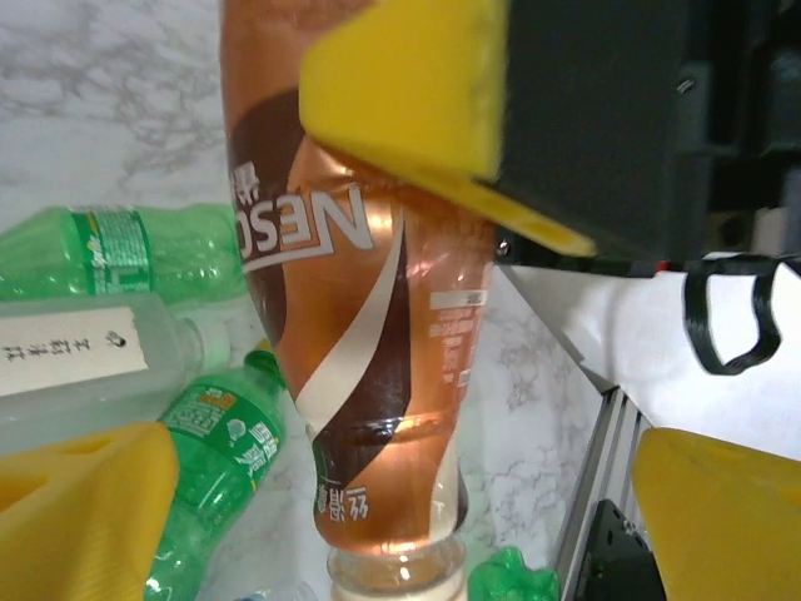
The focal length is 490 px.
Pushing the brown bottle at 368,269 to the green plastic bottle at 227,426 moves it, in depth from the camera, farther
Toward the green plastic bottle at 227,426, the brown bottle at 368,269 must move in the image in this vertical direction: down.
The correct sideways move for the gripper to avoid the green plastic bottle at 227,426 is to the right.
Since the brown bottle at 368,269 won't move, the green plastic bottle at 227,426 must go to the right in the image to meet it.
